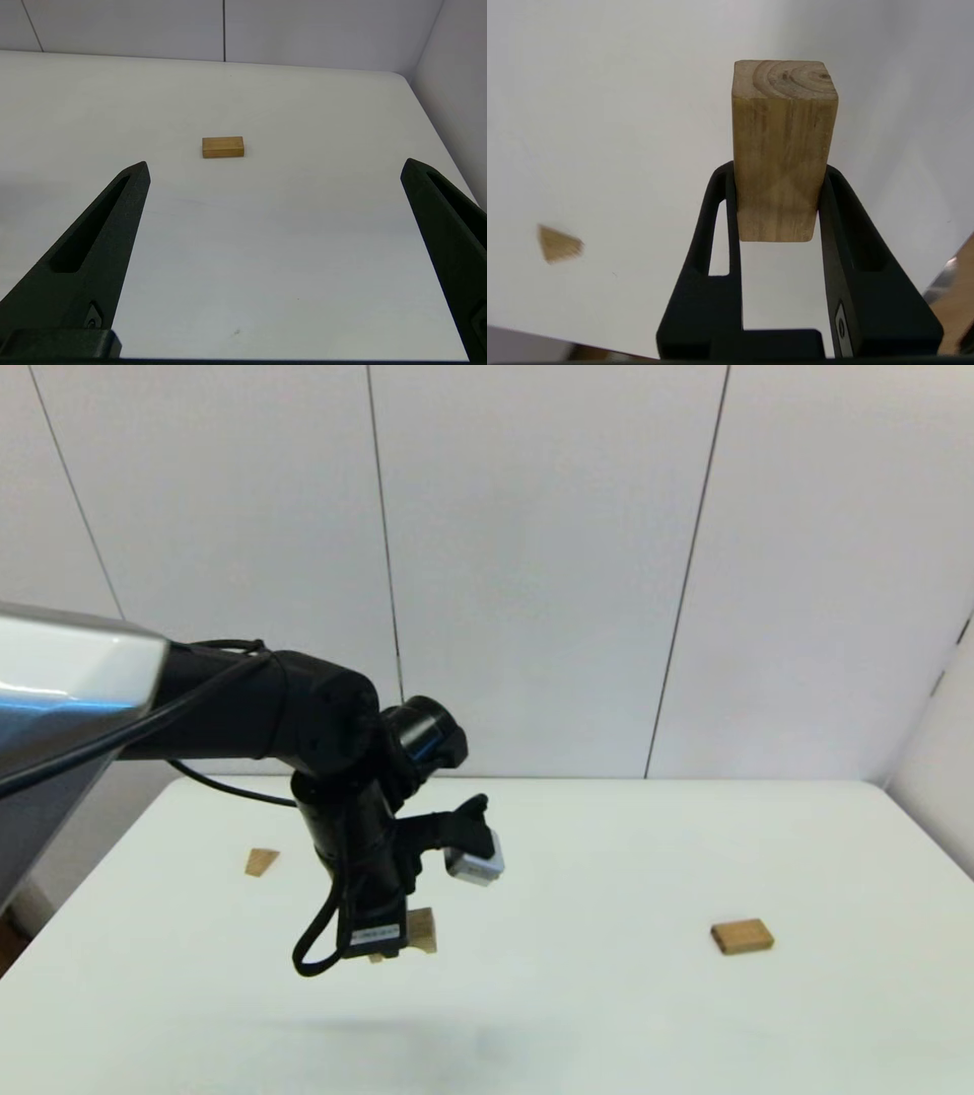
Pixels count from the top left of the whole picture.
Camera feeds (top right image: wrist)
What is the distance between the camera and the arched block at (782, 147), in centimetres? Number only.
9.5
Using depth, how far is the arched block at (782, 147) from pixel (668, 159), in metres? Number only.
0.206
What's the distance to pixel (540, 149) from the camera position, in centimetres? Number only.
30.8
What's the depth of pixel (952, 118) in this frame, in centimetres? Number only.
22.4
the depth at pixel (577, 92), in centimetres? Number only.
26.7
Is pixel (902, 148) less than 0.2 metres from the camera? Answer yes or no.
no
